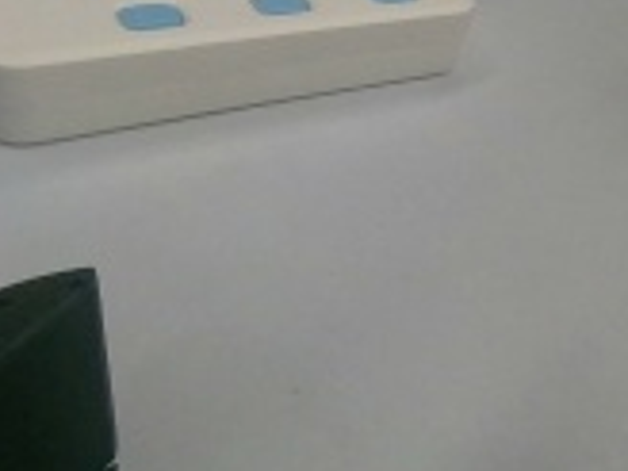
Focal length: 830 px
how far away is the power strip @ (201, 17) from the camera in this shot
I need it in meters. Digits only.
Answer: 0.258
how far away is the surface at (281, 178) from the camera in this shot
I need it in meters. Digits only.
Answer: 0.258
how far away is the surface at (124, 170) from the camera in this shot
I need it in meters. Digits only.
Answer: 0.250
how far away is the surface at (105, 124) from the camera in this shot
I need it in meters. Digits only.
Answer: 0.255
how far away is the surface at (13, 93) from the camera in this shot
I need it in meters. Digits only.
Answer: 0.235
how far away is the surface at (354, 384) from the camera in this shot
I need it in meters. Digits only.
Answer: 0.210
